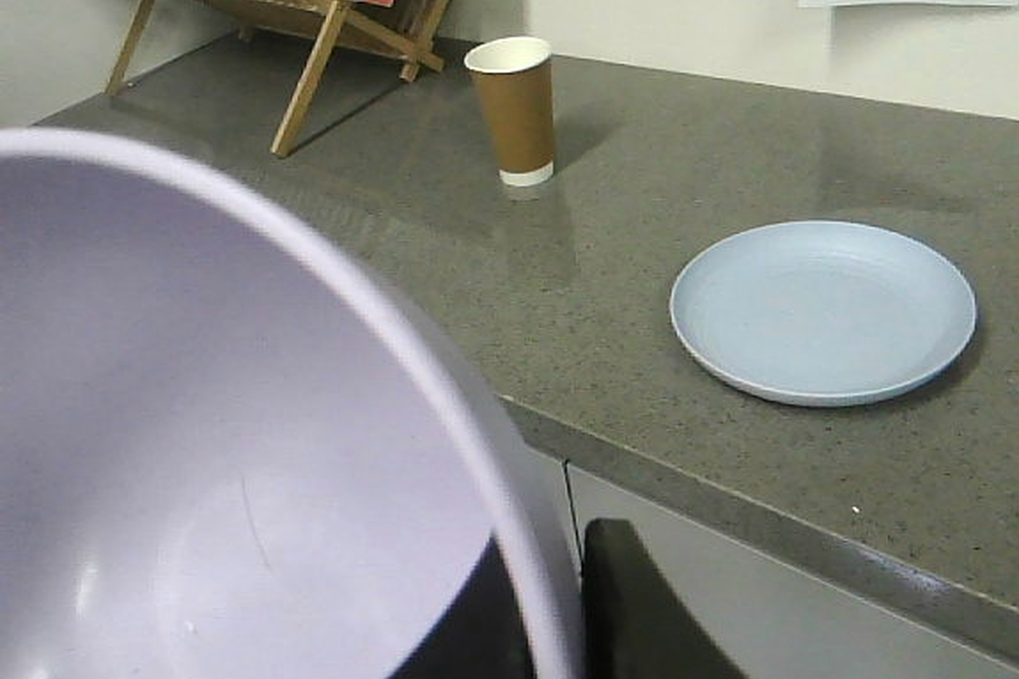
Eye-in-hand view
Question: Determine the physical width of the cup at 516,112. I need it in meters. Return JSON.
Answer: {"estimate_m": 0.073}

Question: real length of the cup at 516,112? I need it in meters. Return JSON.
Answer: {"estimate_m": 0.152}

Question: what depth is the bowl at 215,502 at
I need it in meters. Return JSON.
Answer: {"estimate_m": 0.158}

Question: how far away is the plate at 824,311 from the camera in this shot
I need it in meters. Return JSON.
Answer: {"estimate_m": 0.699}

